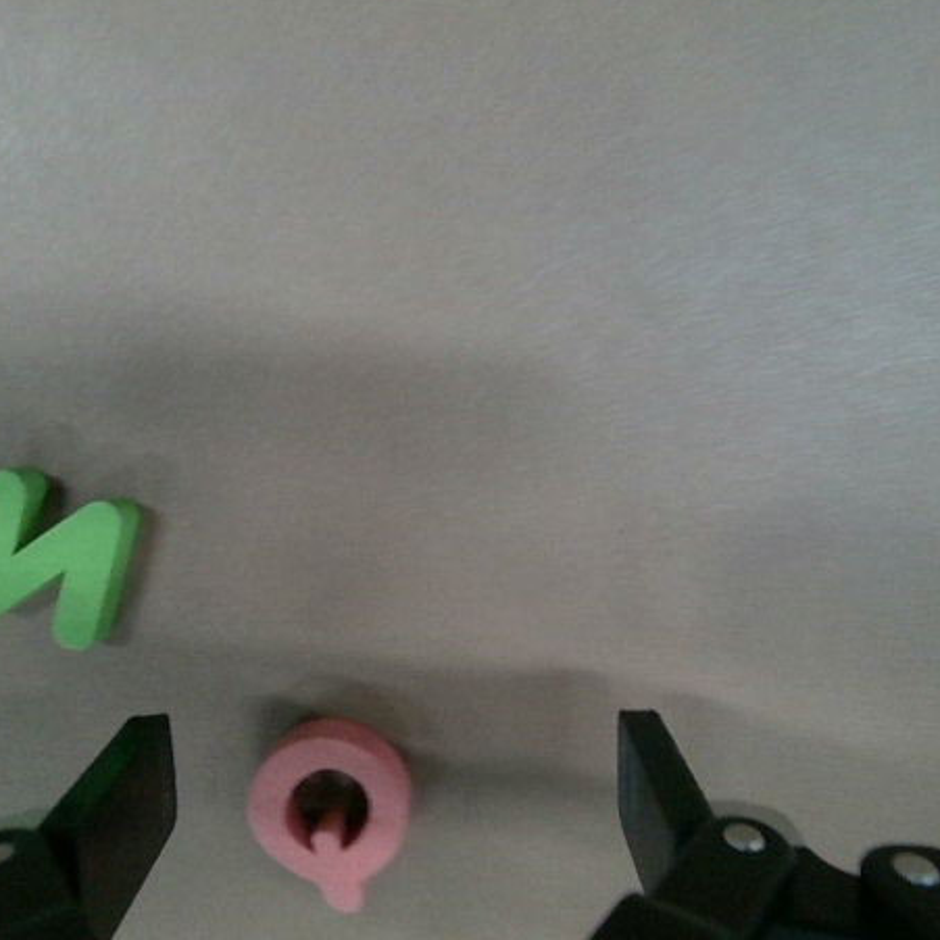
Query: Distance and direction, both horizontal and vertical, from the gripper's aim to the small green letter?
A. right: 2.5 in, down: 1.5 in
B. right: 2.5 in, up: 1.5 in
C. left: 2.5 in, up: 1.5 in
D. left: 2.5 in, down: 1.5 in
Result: C. left: 2.5 in, up: 1.5 in
